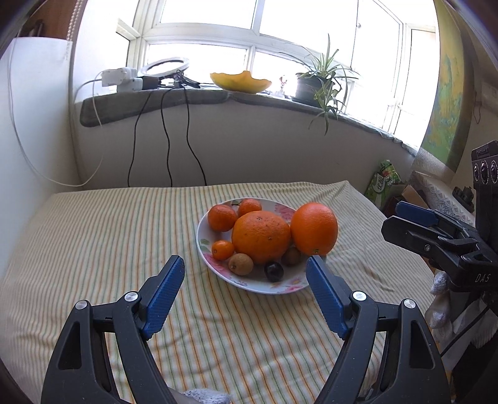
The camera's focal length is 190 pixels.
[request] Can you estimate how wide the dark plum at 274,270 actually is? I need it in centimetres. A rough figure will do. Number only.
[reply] 2
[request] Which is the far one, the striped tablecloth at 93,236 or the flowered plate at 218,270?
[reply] striped tablecloth
